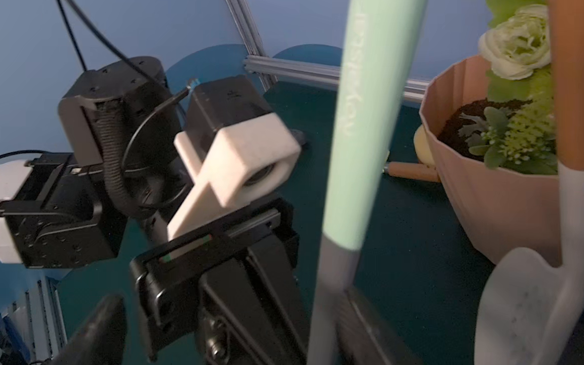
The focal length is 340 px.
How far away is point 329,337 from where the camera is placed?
132 millimetres

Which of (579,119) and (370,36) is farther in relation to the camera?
(579,119)

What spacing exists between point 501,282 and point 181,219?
1.006 feet

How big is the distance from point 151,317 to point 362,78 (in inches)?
6.02

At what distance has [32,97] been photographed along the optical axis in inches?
22.58

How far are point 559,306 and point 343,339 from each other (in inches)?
10.16

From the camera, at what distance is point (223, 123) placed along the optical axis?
0.448 feet

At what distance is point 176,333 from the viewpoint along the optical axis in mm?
184

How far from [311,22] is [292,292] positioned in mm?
653

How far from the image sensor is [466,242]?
50.9 centimetres

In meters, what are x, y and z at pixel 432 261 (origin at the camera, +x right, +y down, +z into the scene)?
(0.170, 0.087, 0.505)

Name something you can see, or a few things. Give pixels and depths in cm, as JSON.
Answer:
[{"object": "mint handle", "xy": [374, 45], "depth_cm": 7.3}, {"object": "orange-handled utensil", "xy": [574, 18], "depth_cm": 16.1}]

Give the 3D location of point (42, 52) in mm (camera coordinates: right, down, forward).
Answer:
(-493, -235, 557)

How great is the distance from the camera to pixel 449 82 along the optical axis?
1.432 ft

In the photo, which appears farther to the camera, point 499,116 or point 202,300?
point 499,116

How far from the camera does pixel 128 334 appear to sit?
562 mm

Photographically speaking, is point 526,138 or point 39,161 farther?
point 526,138

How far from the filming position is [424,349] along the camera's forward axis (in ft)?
1.46
